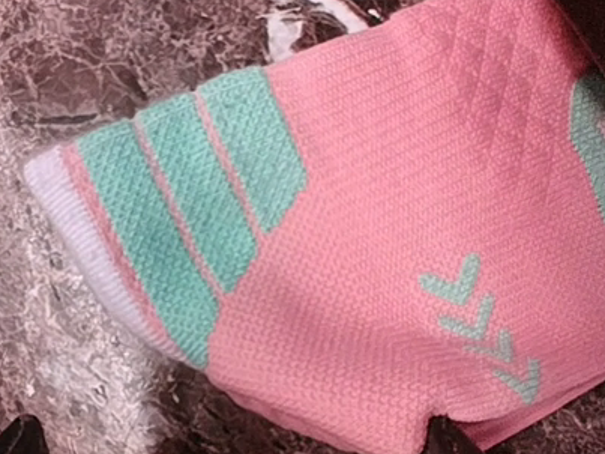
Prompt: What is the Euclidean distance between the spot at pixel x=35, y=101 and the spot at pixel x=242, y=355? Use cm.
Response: 9.0

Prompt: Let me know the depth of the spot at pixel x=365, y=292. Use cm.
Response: 9.6

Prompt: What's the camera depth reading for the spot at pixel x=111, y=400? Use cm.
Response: 11.3

